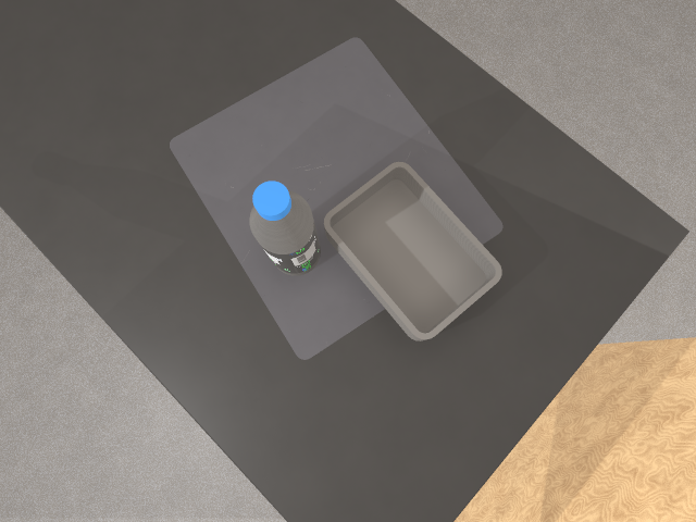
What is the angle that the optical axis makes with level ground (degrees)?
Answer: 77
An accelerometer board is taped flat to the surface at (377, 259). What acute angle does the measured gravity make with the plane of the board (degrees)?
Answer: 90
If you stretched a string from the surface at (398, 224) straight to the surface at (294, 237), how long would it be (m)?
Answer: 0.18
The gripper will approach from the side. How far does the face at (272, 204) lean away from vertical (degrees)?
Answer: 90
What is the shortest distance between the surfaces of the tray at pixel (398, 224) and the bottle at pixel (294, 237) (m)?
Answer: 0.01
